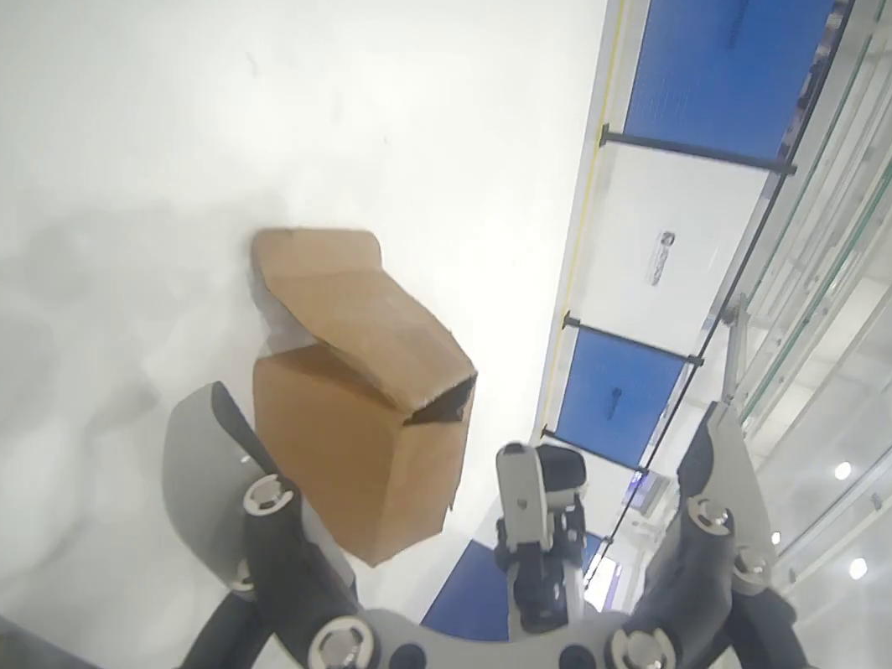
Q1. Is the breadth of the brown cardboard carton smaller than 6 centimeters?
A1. nope

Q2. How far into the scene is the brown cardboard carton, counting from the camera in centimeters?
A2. 16.8

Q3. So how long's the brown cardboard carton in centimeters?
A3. 16.9

